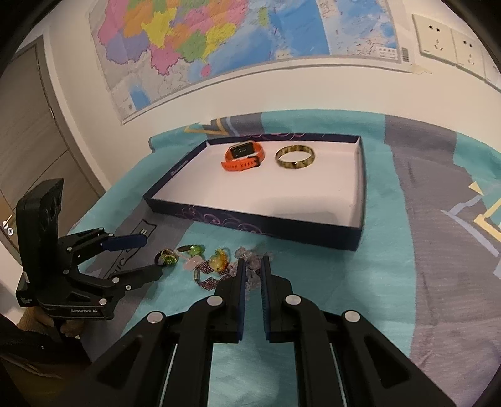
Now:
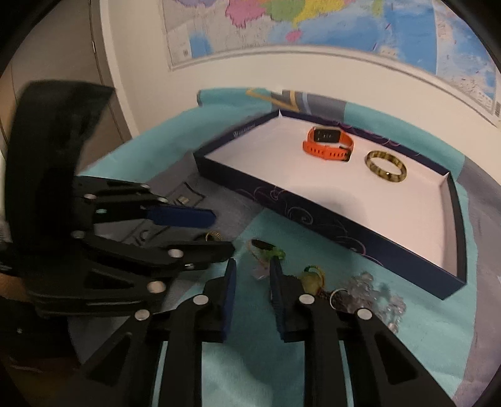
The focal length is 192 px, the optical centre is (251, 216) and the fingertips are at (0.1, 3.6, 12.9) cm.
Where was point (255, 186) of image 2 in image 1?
[181, 209]
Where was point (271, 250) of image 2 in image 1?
[191, 249]
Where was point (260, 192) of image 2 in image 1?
[185, 212]
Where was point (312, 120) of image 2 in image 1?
[231, 140]
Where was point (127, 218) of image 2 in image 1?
[95, 254]
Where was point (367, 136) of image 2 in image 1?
[277, 138]
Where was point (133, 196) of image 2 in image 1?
[95, 238]
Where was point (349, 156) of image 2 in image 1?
[259, 161]
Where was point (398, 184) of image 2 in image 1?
[306, 167]
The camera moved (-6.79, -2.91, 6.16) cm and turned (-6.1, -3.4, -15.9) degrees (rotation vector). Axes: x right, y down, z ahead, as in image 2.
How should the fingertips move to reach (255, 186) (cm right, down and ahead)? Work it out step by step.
Match in image 1: (181, 209)
Lens distortion: too large to triangulate
Depth ≈ 16.6 cm
Right of the camera = (x - centre x) * depth / focal length = (255 - 251) * 16.6 / 192 = 0.3 cm
Down from the camera = (y - centre y) * depth / focal length = (186 - 216) * 16.6 / 192 = -2.6 cm
Offset = (right, down, depth) - fingertips = (0.3, -2.6, 16.6) - (0.1, 3.6, 12.9) = (0.2, -6.2, 3.7) cm
If I closed now, would that point be between the fingertips? no
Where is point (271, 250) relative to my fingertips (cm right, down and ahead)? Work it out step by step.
Match in image 1: (191, 249)
Lens distortion: small
Corrected for the turn = (191, 249) rotated by (6.1, 3.4, 15.9) degrees = (200, 212)
Shift in x = 200 - 271 = -71 px
Pixels from centre = 200 - 251 = -51 px
Depth = (focal length * move right - pixels from centre * move ahead) / shift = (192 * (-6.79) - (-51) * 6.16) / (-71) = (-1303.68 - (-314.16)) / (-71) = -989.52 / (-71) = 13.9 cm
Right of the camera = (x - centre x) * depth / focal length = (271 - 251) * 13.9 / 192 = 1.4 cm
Down from the camera = (y - centre y) * depth / focal length = (250 - 216) * 13.9 / 192 = 2.5 cm
Offset = (right, down, depth) - fingertips = (1.4, 2.5, 13.9) - (0.1, 3.6, 12.9) = (1.3, -1.1, 1.0) cm
If I closed now, would that point be between the fingertips? maybe
